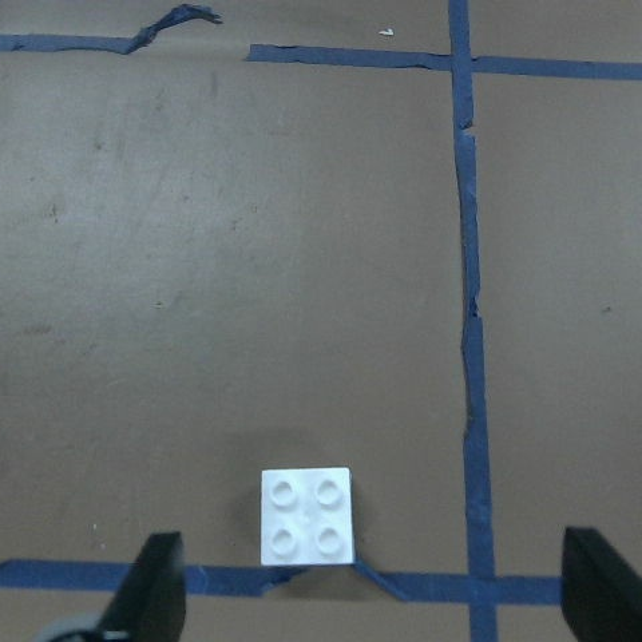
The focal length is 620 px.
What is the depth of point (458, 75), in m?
0.301
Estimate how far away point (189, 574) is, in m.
0.230
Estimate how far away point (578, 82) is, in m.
0.302
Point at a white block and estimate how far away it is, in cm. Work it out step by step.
Pixel: (308, 524)
Edge pixels: (307, 470), (307, 565)
Size in the image = 565 − 470 = 95 px
True size ≈ 3.2 cm
Depth = focal length × true size ÷ size in the image = 620 × 3.2 ÷ 95 = 20.9 cm
